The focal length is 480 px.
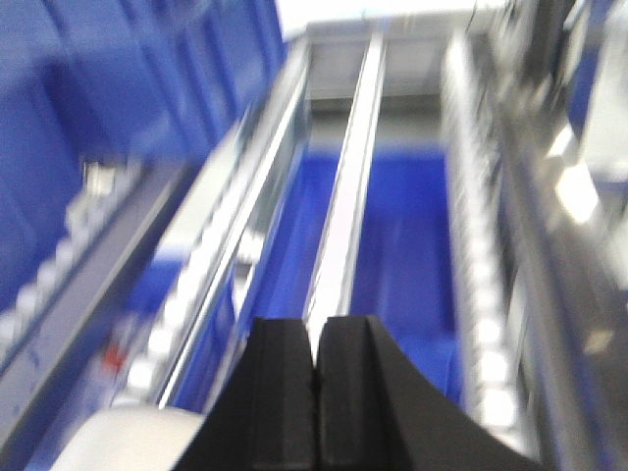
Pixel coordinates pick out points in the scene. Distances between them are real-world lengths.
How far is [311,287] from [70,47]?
1.254 feet

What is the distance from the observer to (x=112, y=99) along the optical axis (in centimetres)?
59.3

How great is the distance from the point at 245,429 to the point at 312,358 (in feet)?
0.081

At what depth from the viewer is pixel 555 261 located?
441mm

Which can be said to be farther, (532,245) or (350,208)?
(350,208)

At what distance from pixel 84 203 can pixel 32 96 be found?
14.6 centimetres

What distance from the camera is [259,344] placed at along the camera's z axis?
0.326 feet

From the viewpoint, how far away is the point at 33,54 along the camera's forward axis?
567 mm

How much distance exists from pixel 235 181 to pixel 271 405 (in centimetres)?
58.2

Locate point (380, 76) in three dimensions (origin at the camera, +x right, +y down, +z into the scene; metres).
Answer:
(0.111, -0.248, 0.841)

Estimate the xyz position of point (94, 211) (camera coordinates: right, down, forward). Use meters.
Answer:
(-0.284, -0.012, 0.632)

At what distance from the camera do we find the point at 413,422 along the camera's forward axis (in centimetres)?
7.5

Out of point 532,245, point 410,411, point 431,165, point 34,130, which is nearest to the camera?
point 410,411

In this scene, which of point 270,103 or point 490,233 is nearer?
point 490,233

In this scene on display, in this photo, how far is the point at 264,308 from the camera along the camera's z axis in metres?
0.799

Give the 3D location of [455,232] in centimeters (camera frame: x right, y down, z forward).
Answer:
(15.5, 1.3, 54.2)

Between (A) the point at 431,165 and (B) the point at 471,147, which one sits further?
(A) the point at 431,165

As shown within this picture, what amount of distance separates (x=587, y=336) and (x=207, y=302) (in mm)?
345

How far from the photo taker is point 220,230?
22.78 inches

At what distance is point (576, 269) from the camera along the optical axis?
0.424 metres

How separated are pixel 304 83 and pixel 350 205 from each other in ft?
1.349

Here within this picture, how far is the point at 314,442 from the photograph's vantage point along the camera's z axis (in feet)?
0.251

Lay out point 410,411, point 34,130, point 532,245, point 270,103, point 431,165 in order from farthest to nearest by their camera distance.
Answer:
point 431,165 > point 270,103 > point 34,130 > point 532,245 > point 410,411
